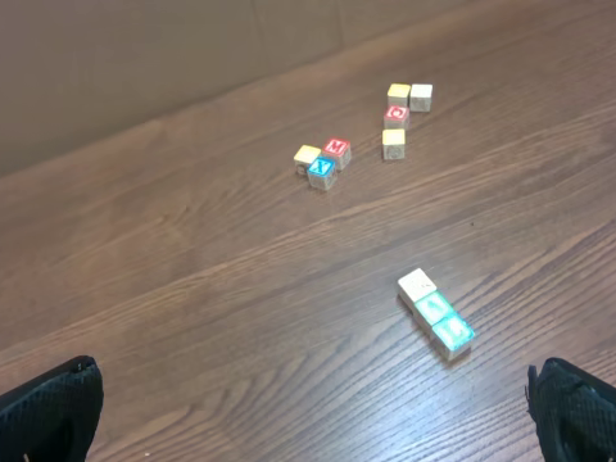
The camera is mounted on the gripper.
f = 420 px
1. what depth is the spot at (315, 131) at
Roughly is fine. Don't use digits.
Six hundred sixty-four millimetres
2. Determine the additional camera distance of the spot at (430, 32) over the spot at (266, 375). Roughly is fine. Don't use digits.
Three hundred thirty-six millimetres
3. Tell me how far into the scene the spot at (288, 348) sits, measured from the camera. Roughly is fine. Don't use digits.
Four hundred fifty-four millimetres
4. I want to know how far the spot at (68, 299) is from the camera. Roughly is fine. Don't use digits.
Five hundred forty-eight millimetres
